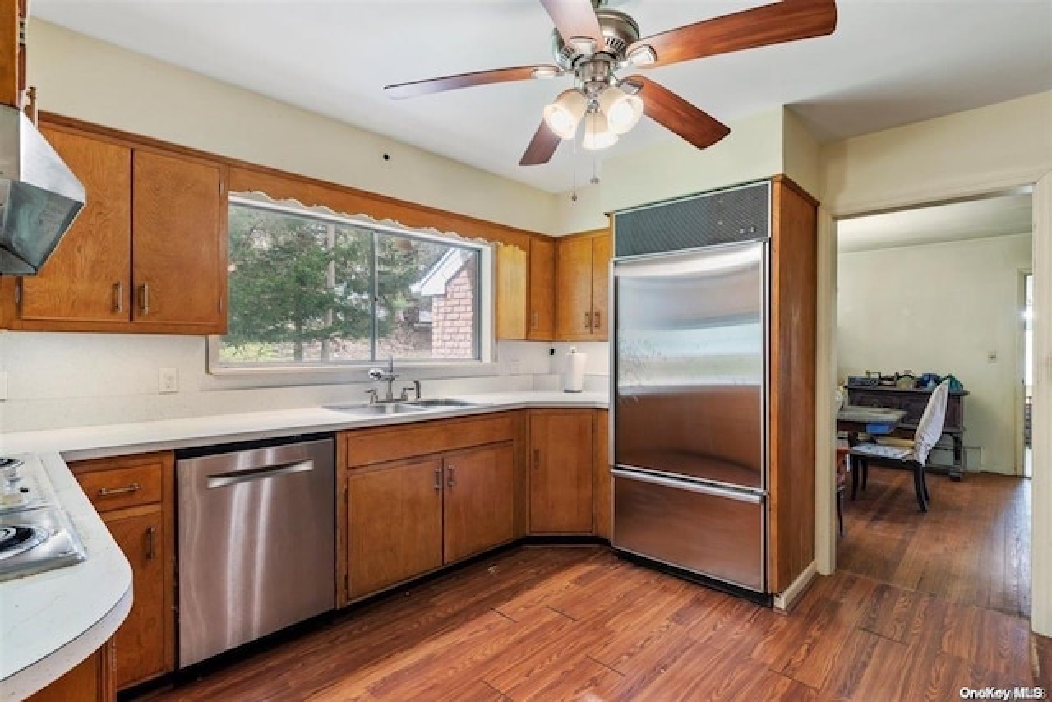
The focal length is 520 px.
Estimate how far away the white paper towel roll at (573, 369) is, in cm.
374.5
